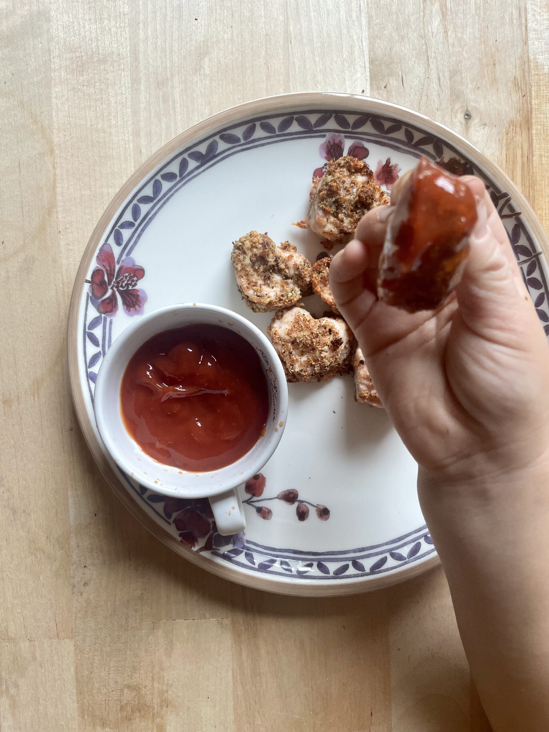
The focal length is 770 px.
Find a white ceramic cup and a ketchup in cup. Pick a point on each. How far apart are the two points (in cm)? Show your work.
White ceramic cup: at (170, 474), depth ≈ 34.5 cm
Ketchup in cup: at (195, 397), depth ≈ 33.9 cm
Difference across the image ≈ 3.6 cm
Depth difference = 34.5 - 33.9 = 0.6 cm
Total distance = sqrt(difference across the image^2 + depth difference^2) = sqrt(3.6^2 + 0.6^2) = 3.6 cm
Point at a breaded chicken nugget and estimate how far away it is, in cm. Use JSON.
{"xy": [311, 345], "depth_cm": 36.3}
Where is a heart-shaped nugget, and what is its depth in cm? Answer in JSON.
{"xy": [342, 200], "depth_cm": 35.9}
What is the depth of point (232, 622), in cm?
38.9
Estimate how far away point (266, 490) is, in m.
0.375
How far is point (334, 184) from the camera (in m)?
0.359
